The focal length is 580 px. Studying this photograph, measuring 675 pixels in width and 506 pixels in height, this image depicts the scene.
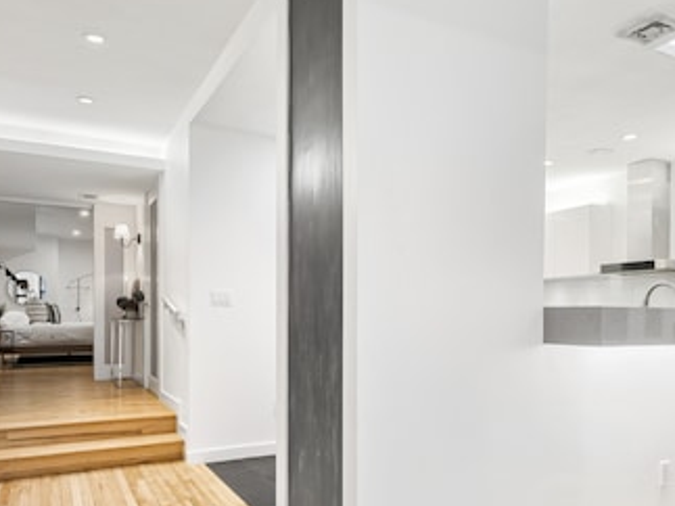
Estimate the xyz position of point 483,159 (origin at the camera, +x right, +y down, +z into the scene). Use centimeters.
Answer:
(56, -35, 224)

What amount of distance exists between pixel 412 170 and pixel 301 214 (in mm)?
581

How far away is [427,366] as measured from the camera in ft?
6.74

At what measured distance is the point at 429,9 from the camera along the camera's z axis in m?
2.19

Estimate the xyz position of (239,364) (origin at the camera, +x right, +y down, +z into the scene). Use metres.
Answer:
(-0.75, 0.87, 4.39)

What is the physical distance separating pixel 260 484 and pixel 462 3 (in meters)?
3.00

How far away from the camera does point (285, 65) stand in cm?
266

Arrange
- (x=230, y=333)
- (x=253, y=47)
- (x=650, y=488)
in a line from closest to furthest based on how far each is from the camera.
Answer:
(x=650, y=488) → (x=253, y=47) → (x=230, y=333)

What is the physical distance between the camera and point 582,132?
4.82 meters

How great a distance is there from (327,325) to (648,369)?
1544 millimetres

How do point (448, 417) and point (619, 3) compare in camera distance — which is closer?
point (448, 417)

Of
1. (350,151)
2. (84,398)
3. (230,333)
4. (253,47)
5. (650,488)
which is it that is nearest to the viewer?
(350,151)

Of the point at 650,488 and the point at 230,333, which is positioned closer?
the point at 650,488

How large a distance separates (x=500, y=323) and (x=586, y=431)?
66 centimetres

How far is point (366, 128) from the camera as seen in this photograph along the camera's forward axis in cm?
203

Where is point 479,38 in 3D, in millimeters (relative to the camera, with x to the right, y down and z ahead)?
(548, -813, 2282)

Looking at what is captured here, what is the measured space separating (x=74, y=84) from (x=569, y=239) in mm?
4951

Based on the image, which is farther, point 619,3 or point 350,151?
point 619,3

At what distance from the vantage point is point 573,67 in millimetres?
3574

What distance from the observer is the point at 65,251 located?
1323cm

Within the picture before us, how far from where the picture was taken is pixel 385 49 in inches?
82.0

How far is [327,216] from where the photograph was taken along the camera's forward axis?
224cm

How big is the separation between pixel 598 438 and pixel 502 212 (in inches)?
42.3
